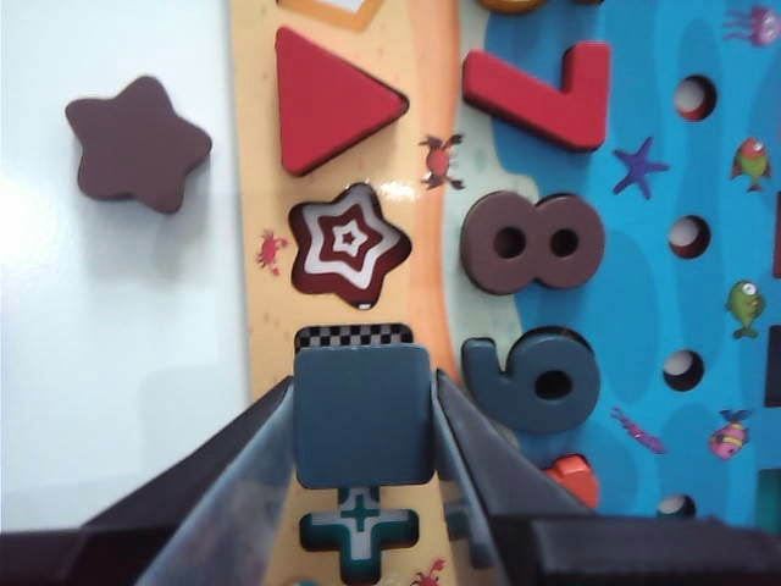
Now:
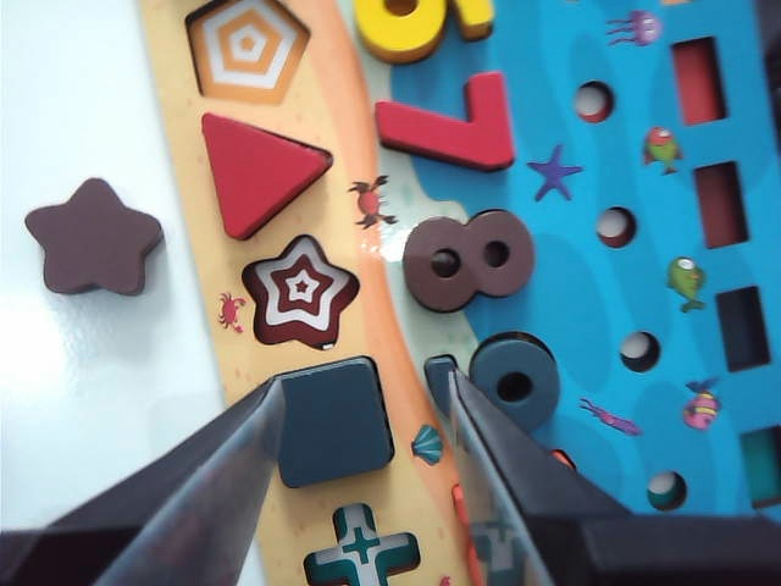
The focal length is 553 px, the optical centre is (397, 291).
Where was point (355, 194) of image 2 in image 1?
[425, 149]
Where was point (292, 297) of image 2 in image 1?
[336, 247]
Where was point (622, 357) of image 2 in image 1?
[664, 372]
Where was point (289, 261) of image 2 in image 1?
[340, 209]
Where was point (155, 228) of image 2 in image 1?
[205, 146]
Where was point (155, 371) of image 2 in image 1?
[177, 299]
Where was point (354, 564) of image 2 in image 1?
[349, 531]
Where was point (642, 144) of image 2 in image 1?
[733, 154]
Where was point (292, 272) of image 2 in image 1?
[341, 221]
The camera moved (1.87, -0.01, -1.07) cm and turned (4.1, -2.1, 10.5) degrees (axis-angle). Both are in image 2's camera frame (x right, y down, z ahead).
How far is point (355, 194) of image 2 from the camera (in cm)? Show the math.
Same point in image 1: (425, 149)
Lens distortion: small
With the camera's turn undone = (425, 149) rotated by (-4.1, 2.1, -10.5) degrees = (422, 186)
Disparity in x = 422 - 355 = 67 px
Pixels from centre = 422 - 397 = 25 px
Depth = (focal length * move right - pixels from centre * move ahead) / disparity = (553 * 1.87 - 25 * (-1.07)) / 67 = (1034.11 - (-26.75)) / 67 = 1060.86 / 67 = 15.8 cm
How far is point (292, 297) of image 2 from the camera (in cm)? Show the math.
Same point in image 1: (336, 247)
Lens distortion: small
With the camera's turn undone = (336, 247) rotated by (-4.1, 2.1, -10.5) degrees = (353, 296)
Disparity in x = 353 - 292 = 61 px
Pixels from centre = 353 - 397 = -44 px
Depth = (focal length * move right - pixels from centre * move ahead) / disparity = (553 * 1.87 - (-44) * (-1.07)) / 61 = (1034.11 - 47.08) / 61 = 987.03 / 61 = 16.2 cm
